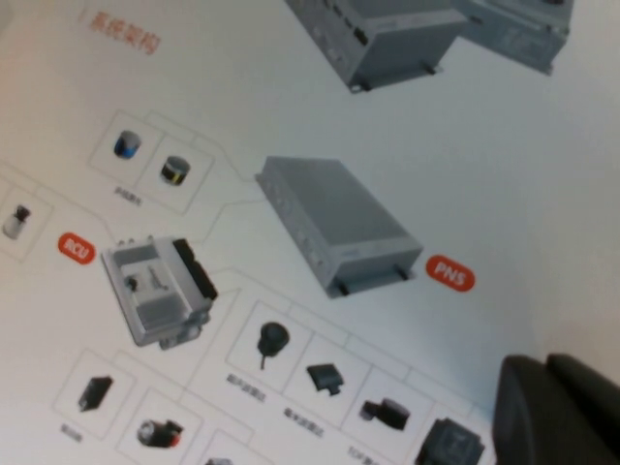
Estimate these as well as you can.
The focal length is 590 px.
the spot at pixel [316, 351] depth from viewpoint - 0.137 meters
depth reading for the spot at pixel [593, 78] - 0.139 meters
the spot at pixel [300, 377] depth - 0.136 meters
